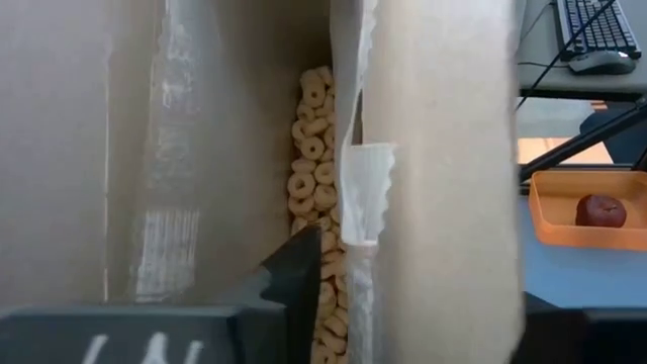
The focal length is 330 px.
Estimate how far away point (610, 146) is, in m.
0.665
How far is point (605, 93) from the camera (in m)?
0.747
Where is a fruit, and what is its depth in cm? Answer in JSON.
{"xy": [602, 210], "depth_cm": 51.9}
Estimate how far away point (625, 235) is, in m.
0.509
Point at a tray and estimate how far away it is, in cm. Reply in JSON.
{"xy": [576, 218], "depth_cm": 55.3}
